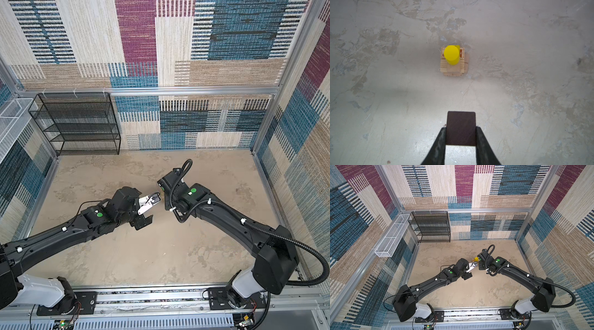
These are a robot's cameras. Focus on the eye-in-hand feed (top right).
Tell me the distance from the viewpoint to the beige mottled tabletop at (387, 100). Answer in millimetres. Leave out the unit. 271
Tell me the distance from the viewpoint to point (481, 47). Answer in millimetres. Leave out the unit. 279
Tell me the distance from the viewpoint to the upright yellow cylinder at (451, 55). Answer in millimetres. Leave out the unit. 183
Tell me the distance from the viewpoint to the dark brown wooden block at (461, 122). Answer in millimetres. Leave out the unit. 94
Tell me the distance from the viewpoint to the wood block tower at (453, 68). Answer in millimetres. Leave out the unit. 211
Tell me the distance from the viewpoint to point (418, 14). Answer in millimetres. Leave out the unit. 304
